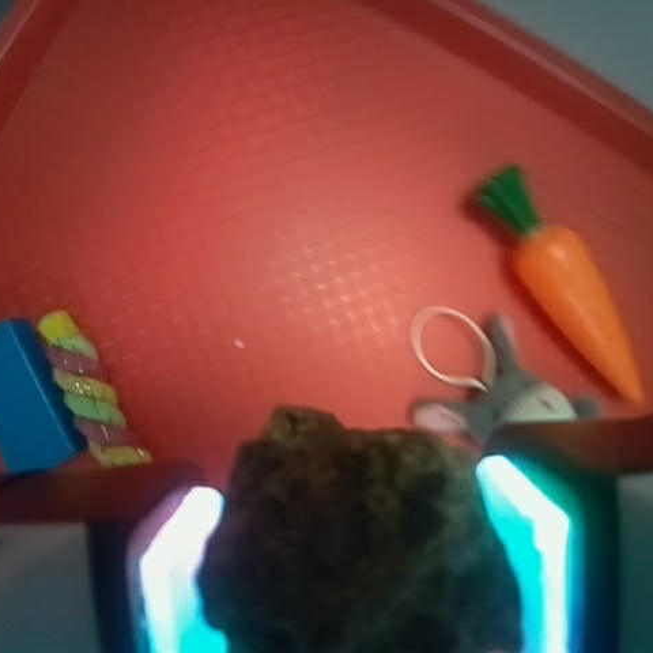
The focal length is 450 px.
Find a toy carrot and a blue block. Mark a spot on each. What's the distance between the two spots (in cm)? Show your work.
Toy carrot: pixel (572, 294), depth: about 19.0 cm
Blue block: pixel (14, 396), depth: about 16.5 cm
Difference in the image plane: about 22.8 cm
Depth difference = 19.0 - 16.5 = 2.5 cm
Straight-line distance = sqrt(difference in the image plane^2 + depth difference^2) = sqrt(22.8^2 + 2.5^2) = 22.9 cm
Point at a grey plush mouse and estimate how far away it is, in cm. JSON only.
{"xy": [516, 402], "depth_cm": 17.9}
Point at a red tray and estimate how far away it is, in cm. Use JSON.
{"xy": [278, 178], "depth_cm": 19.2}
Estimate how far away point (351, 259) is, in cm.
19.5
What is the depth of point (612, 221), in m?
0.21
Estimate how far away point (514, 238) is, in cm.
20.5
